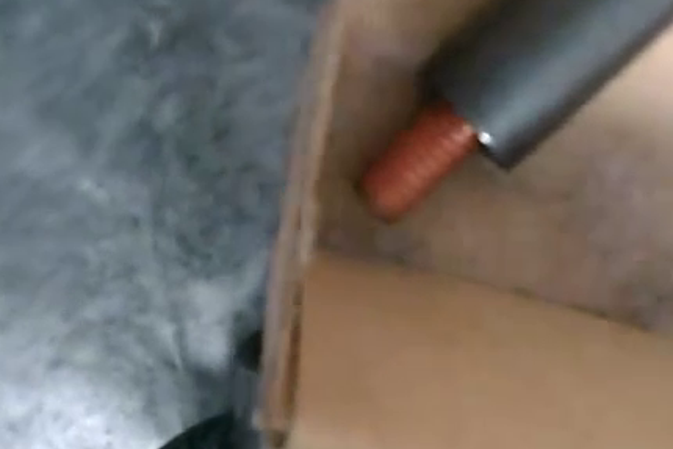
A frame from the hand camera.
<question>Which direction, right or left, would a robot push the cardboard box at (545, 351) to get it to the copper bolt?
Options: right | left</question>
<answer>left</answer>
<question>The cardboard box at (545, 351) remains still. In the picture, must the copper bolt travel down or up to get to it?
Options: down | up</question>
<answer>down</answer>
